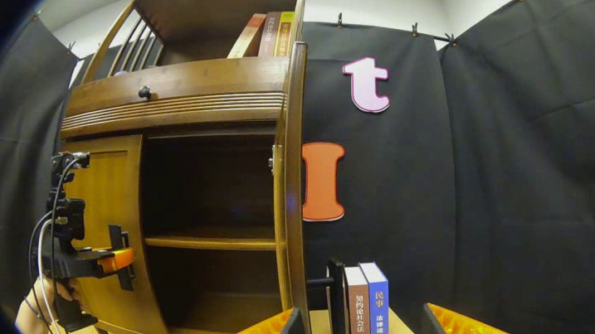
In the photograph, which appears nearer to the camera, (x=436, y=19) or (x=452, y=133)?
(x=452, y=133)

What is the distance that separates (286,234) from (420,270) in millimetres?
972

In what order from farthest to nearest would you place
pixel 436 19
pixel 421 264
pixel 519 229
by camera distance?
1. pixel 436 19
2. pixel 421 264
3. pixel 519 229

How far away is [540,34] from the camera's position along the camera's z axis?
53.3 centimetres

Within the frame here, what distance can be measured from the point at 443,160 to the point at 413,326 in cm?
82.9

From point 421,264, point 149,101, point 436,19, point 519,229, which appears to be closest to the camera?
point 149,101

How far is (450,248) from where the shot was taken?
2.963 ft

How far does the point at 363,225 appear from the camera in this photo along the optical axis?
0.961 metres

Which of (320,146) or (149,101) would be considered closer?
(149,101)

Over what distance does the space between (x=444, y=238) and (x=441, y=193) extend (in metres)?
0.212

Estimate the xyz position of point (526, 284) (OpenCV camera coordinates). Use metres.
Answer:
(0.710, 0.426, 0.529)

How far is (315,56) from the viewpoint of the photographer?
1.115 m

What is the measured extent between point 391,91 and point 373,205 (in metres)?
0.563

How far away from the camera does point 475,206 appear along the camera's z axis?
33.44 inches

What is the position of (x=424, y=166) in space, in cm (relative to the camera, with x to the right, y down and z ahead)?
(50.7, -0.9, 98.1)

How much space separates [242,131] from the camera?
0.507 meters

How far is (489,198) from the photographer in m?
0.788

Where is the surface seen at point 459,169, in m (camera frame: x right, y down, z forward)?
(0.678, 0.003, 0.973)

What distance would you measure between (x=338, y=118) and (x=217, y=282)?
2.733ft

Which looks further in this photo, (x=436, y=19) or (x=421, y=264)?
(x=436, y=19)

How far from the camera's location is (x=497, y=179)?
0.761 meters

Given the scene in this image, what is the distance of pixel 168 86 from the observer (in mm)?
498

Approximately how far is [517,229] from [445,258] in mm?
354
